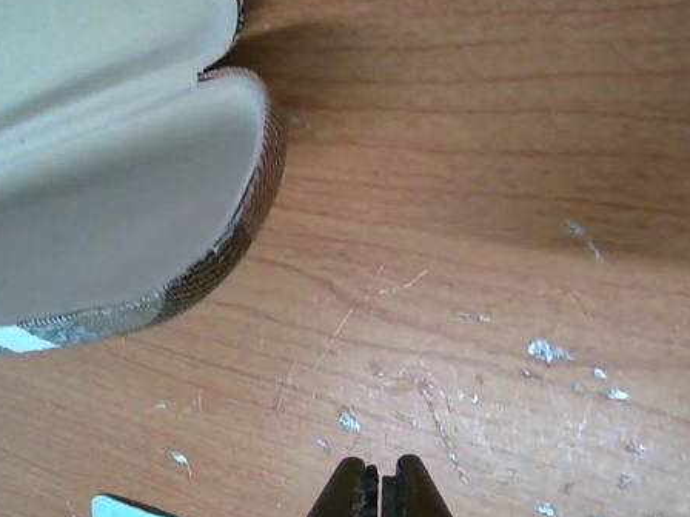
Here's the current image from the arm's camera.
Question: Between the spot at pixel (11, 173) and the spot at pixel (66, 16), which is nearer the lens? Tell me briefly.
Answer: The spot at pixel (66, 16), by the look of it.

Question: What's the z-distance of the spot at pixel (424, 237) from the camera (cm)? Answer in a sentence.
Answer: The spot at pixel (424, 237) sits about 13.2 centimeters away.

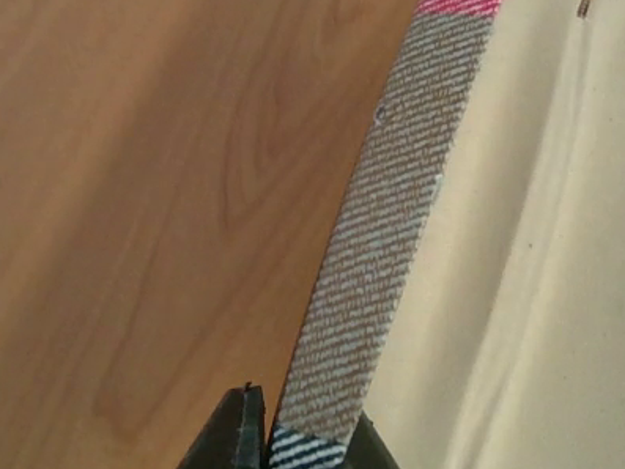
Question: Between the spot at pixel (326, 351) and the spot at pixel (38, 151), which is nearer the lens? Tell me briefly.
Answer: The spot at pixel (326, 351), by the look of it.

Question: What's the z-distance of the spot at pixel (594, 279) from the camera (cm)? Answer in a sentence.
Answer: The spot at pixel (594, 279) sits about 13.8 centimeters away.

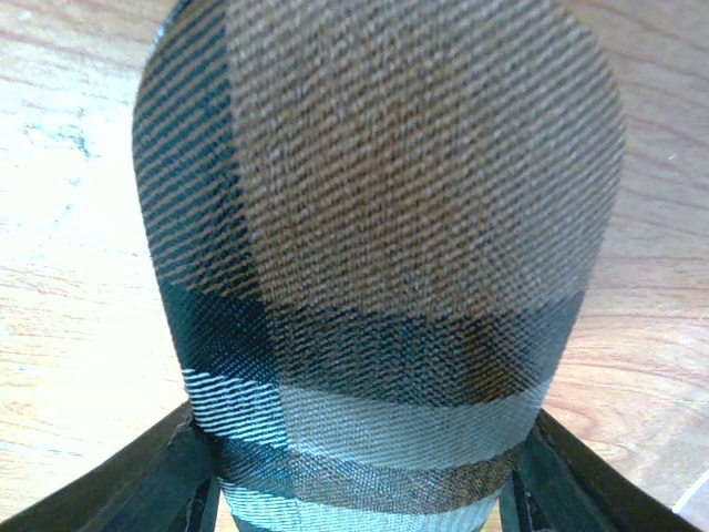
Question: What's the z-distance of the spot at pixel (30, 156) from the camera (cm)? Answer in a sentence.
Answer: The spot at pixel (30, 156) sits about 7.7 centimeters away.

